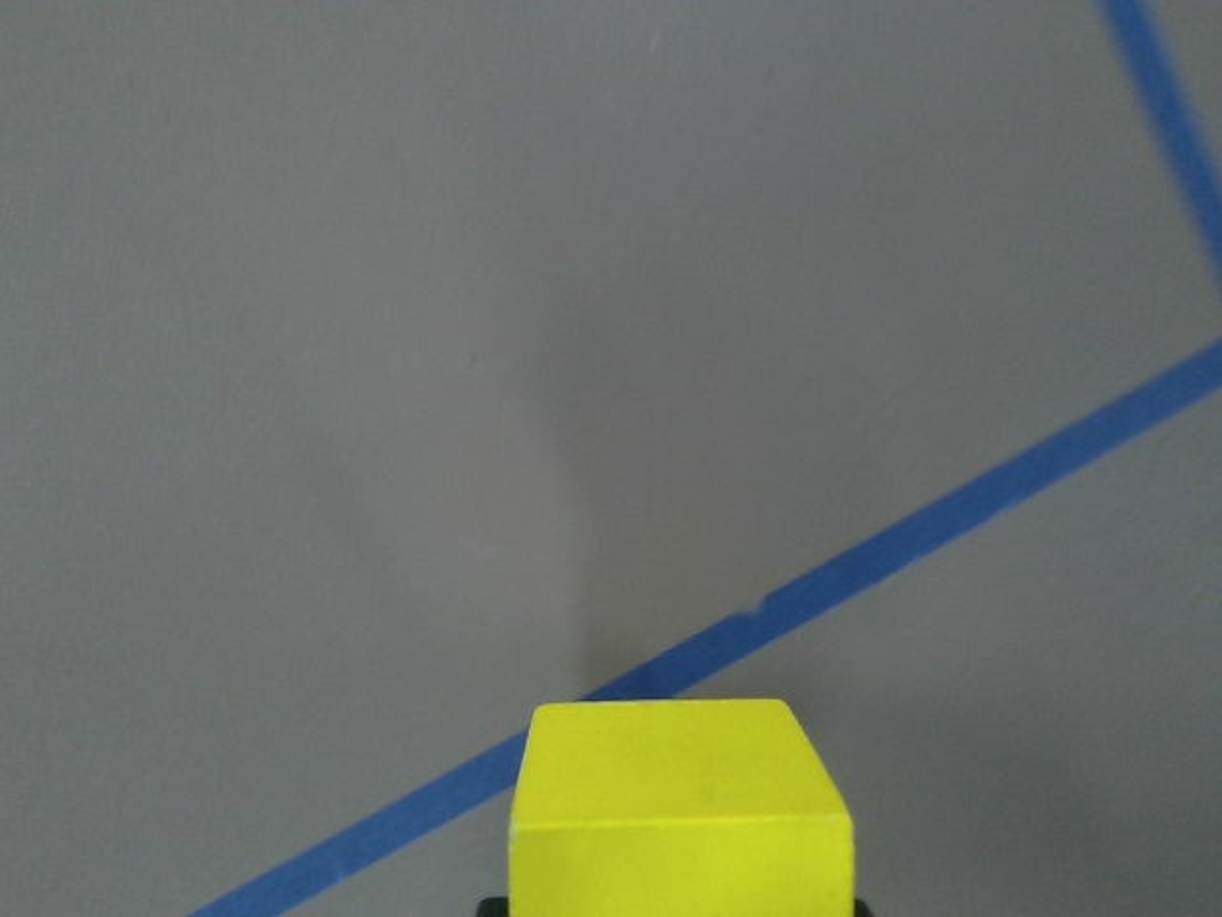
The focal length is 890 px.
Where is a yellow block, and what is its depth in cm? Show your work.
Position in the image: (655, 807)
Endpoints: (514, 808), (844, 808)
Size in the image = 844 - 514 = 330 px
Actual size ~ 4.8 cm
Depth = focal length * actual size / size in the image = 890 * 4.8 / 330 = 12.9 cm
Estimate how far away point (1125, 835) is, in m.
0.196
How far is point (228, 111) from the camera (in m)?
0.177
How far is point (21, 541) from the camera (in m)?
0.181
